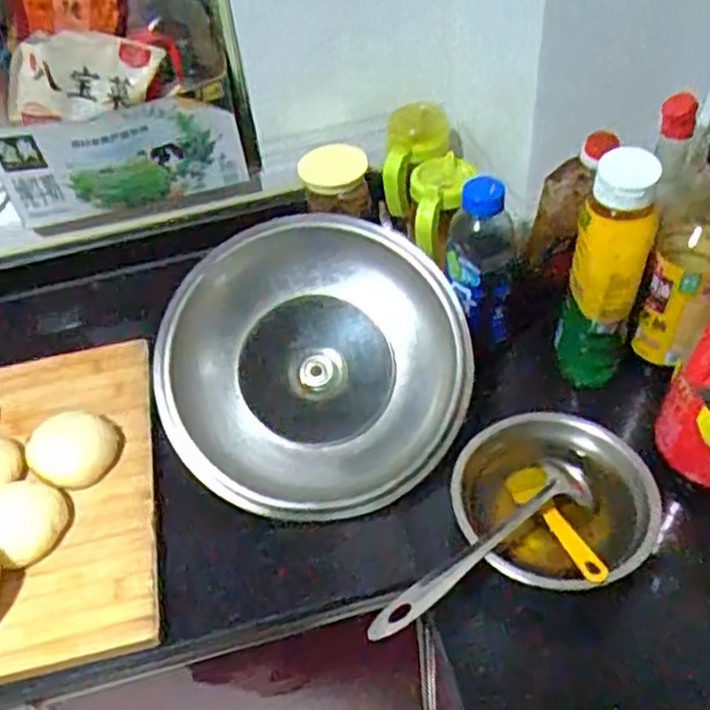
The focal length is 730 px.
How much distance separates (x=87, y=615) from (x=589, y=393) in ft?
1.751

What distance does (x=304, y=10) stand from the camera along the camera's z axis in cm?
82.9

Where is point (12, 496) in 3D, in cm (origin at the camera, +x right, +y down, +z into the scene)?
(-31.6, 13.1, 67.8)

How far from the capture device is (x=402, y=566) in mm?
637

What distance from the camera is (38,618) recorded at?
0.616 m

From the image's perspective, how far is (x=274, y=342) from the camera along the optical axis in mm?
754

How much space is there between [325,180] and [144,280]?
0.877 ft

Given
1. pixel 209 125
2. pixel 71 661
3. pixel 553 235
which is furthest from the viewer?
pixel 209 125

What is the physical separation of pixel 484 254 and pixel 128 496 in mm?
405

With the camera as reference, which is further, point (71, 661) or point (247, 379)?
point (247, 379)

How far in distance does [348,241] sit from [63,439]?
1.108 feet

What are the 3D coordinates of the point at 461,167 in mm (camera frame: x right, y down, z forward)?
(116, -203, 798)

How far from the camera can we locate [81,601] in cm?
62.6

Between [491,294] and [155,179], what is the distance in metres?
0.409

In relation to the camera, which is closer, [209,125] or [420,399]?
[420,399]

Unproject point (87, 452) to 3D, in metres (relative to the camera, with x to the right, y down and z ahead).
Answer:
(-0.259, 0.095, 0.712)

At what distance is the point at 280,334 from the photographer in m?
0.754

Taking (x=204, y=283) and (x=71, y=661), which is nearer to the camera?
(x=71, y=661)

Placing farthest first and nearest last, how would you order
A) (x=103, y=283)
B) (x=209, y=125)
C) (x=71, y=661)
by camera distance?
(x=103, y=283) → (x=209, y=125) → (x=71, y=661)

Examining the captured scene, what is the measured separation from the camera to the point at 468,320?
2.423ft

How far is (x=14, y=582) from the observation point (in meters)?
0.634

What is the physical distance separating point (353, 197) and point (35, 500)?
476 millimetres

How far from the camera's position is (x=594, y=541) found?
0.631 meters
